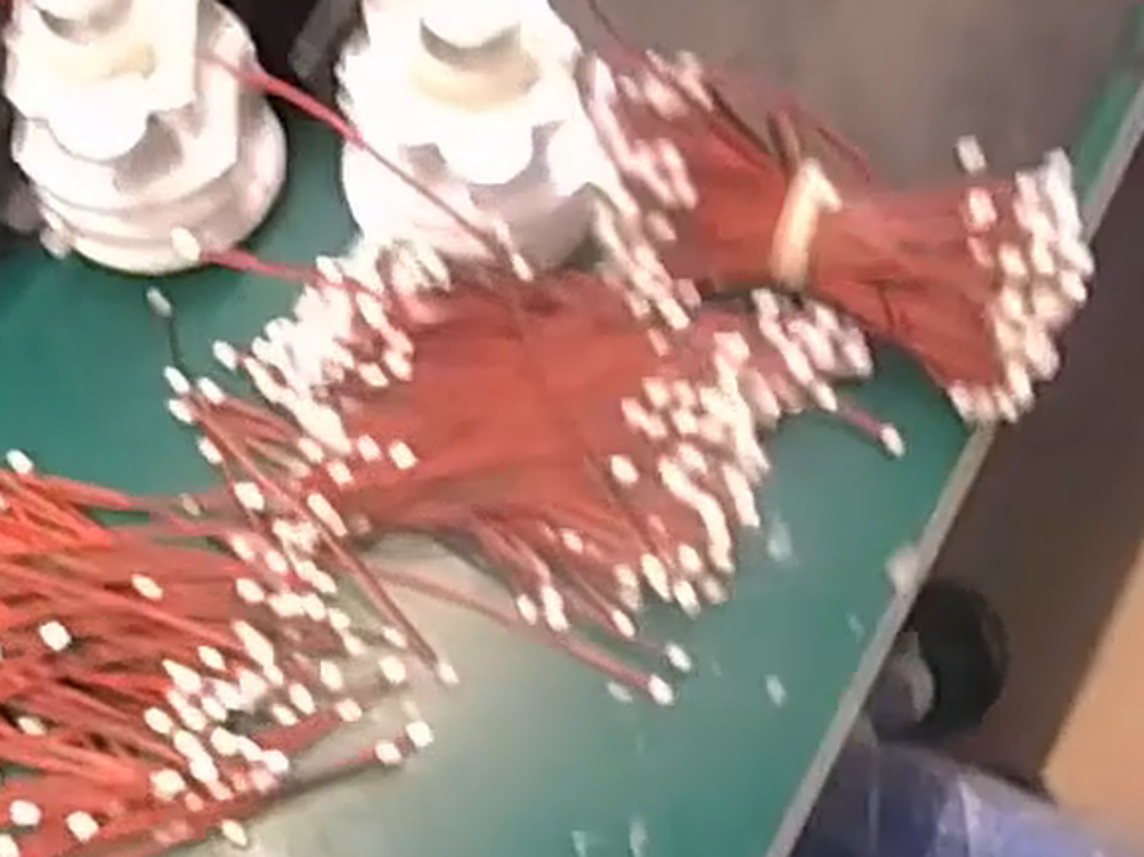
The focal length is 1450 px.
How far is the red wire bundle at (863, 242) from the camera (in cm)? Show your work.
Opposite edges: (609, 134), (1091, 261)
Real size: about 13.1 cm
Size in pixels = sqrt((1091 - 609)^2 + (261 - 134)^2) = 498 px
Depth = focal length * real size / size in pixels = 1450 * 13.1 / 498 = 38.1 cm
